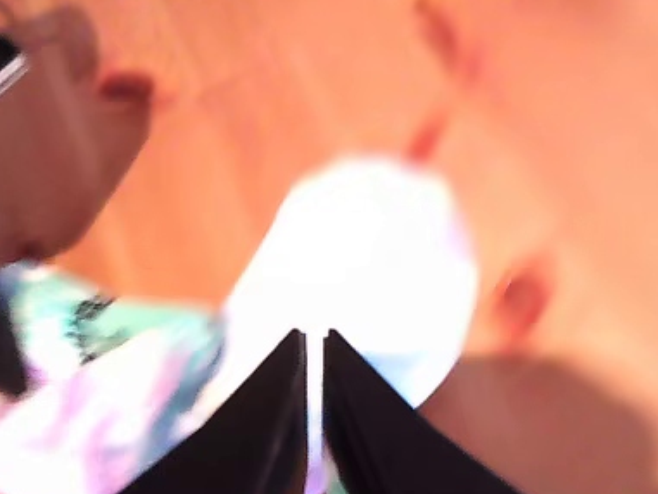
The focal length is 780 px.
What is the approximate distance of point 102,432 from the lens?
0.27 metres

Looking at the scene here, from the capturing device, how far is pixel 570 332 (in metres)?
0.25

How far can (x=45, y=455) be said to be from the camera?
0.27m

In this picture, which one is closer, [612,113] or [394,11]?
[612,113]

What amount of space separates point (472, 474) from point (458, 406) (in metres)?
0.17

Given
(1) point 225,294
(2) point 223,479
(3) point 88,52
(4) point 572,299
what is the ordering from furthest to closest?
(3) point 88,52 → (1) point 225,294 → (4) point 572,299 → (2) point 223,479

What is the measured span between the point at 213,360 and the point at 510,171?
0.12 m

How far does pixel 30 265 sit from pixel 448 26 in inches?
7.57

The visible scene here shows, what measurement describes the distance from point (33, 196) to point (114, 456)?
0.391ft

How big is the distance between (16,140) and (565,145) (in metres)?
0.23

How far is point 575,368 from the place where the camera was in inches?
9.75

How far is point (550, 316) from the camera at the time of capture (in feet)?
0.84

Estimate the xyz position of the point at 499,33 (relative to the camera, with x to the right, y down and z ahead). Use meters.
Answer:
(0.067, -0.084, 0.307)

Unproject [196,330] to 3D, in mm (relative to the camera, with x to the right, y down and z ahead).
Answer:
(-47, 29, 277)

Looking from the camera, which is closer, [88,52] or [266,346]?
[266,346]

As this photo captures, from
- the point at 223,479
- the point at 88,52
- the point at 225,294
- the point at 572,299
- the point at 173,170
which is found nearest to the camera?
the point at 223,479

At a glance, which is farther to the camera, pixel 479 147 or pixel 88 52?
pixel 88 52

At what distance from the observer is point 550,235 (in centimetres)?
26.7

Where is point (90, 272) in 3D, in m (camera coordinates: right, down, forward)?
(-0.092, 0.010, 0.301)

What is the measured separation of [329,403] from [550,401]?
6.02 inches

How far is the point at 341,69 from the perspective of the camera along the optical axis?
31.7 centimetres

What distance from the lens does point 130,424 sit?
0.27 meters

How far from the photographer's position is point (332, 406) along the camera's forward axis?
10.8 cm
